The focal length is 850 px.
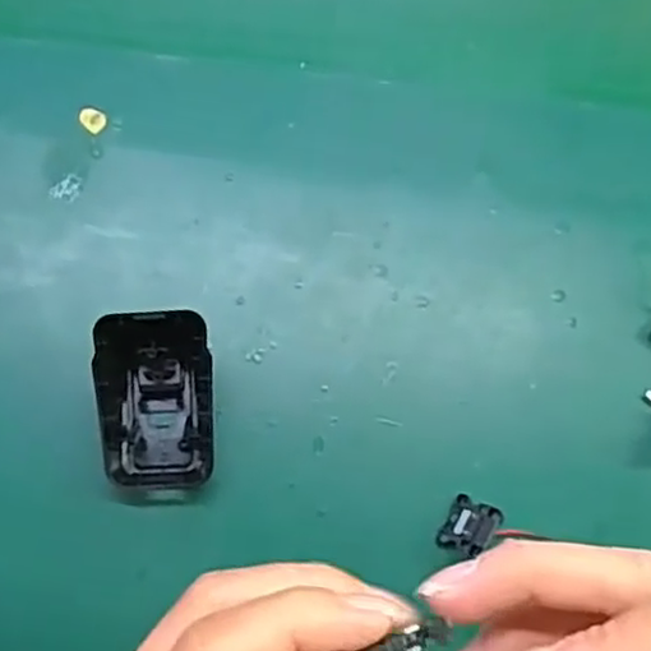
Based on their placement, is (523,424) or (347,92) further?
(347,92)

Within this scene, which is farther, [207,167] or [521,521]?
[207,167]

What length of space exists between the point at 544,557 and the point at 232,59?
0.908 feet

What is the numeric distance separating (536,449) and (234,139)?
187 millimetres

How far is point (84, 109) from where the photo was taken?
1.253ft

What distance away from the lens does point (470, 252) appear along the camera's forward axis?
0.375 m

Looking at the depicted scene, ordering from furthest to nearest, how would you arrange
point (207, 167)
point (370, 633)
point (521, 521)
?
1. point (207, 167)
2. point (521, 521)
3. point (370, 633)

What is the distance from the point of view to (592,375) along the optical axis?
14.32 inches

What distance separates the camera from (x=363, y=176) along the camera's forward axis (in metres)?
0.382

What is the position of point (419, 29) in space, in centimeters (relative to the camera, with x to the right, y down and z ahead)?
(4.4, -14.1, 41.0)

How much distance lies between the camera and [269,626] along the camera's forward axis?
19.5 centimetres

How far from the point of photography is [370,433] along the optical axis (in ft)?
1.152

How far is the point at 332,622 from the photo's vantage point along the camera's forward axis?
20.0cm

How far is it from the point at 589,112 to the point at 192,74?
0.187 m

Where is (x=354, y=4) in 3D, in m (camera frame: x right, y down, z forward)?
(0.013, -0.156, 0.414)

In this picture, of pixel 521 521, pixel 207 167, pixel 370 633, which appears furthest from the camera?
pixel 207 167

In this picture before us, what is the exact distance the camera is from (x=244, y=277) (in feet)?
1.197

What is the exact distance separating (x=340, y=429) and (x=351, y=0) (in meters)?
0.211

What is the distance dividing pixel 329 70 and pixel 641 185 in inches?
5.90

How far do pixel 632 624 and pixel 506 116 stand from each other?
26.0 centimetres

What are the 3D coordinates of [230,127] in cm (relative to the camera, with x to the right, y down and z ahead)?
(-4.4, -9.2, 38.6)

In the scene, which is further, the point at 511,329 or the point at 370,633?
the point at 511,329

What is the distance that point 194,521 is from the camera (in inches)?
13.57
